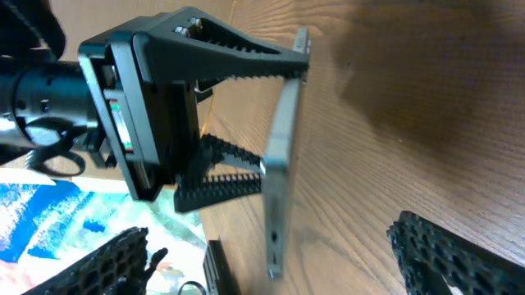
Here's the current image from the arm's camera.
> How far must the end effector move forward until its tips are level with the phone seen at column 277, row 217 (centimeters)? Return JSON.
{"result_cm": 0.8}
